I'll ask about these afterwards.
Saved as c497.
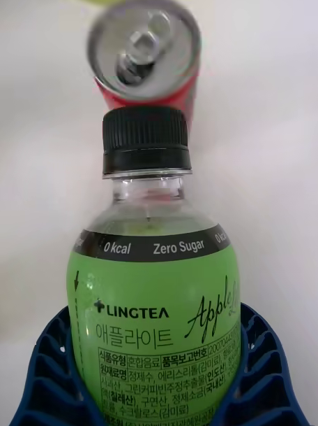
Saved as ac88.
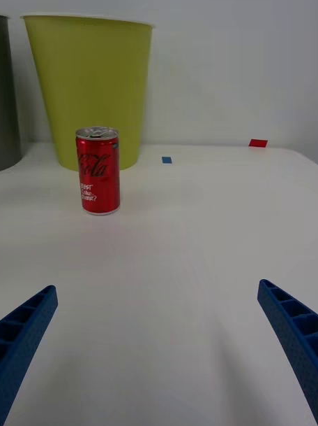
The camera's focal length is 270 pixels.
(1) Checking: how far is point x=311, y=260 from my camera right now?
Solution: 0.310 m
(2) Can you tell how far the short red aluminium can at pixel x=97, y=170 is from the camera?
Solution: 0.330 m
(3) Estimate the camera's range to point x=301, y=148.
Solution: 0.686 m
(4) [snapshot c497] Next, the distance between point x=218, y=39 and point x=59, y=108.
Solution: 0.149 m
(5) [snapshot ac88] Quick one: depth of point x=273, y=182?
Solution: 0.490 m
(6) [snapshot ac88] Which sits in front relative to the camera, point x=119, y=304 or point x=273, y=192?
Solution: Point x=119, y=304
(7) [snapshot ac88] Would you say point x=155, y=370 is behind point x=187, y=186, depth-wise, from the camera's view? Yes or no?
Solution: No
